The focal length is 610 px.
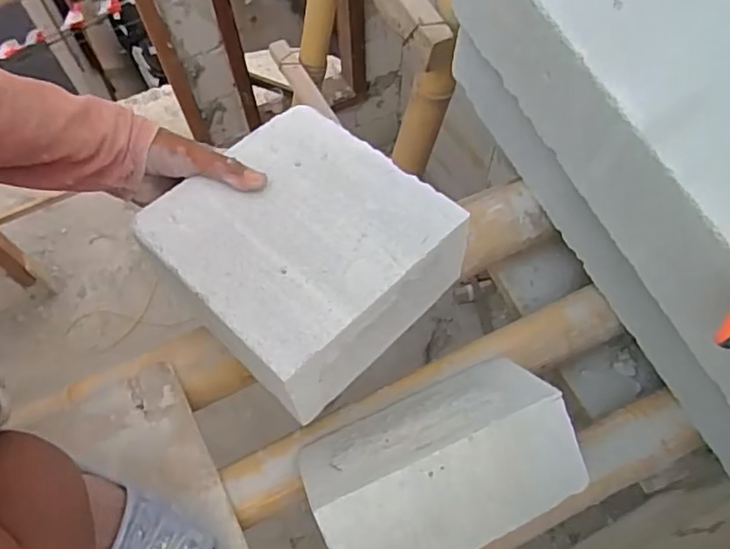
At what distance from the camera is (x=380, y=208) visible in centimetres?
49.6

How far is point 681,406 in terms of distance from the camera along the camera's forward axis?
1.732 feet

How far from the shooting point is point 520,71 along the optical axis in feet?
1.679

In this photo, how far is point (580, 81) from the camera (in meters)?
0.443

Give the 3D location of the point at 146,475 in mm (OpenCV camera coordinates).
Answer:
(-179, 164, 496)

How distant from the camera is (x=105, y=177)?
1.667 feet

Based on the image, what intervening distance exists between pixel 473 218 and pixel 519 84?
136mm

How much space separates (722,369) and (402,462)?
0.238 meters

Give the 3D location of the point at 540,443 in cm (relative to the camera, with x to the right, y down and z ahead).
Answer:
(13.0, 12.5, 44.8)

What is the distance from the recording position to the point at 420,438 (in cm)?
45.2

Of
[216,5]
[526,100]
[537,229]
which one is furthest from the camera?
[216,5]

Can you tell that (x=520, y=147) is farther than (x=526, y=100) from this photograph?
Yes

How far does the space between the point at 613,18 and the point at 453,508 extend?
0.379 meters

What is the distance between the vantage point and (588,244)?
58.4cm

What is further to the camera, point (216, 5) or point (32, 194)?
point (32, 194)

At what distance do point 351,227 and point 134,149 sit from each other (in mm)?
193

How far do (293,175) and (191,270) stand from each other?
0.388ft

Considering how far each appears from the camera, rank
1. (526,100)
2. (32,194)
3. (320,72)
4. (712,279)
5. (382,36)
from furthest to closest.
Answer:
(32,194)
(382,36)
(320,72)
(526,100)
(712,279)

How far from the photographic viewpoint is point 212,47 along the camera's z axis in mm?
1841

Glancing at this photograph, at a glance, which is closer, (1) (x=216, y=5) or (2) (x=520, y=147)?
(2) (x=520, y=147)

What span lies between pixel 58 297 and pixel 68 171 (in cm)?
210.0

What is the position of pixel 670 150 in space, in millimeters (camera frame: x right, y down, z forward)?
(202, -82, 401)

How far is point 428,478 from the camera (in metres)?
0.434
